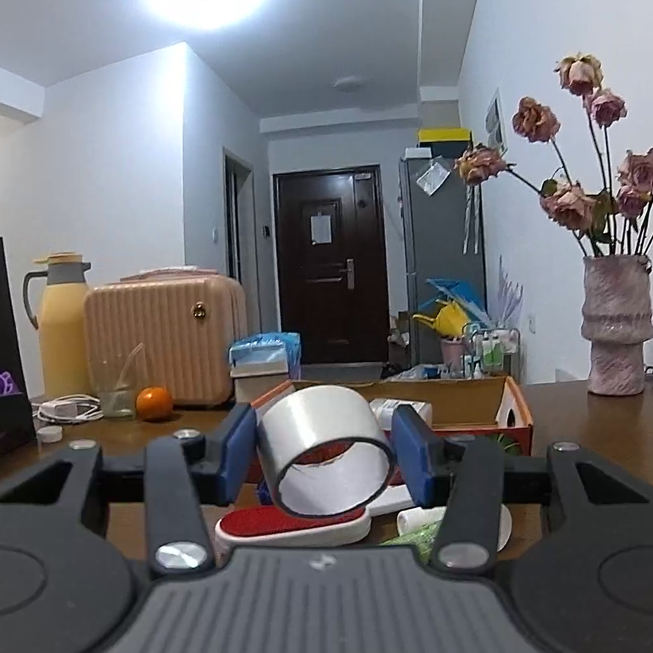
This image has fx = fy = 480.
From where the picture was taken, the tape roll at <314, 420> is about 5.2 in away.
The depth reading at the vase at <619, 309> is 26.7 in.
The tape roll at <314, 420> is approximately 1.4 in in width.
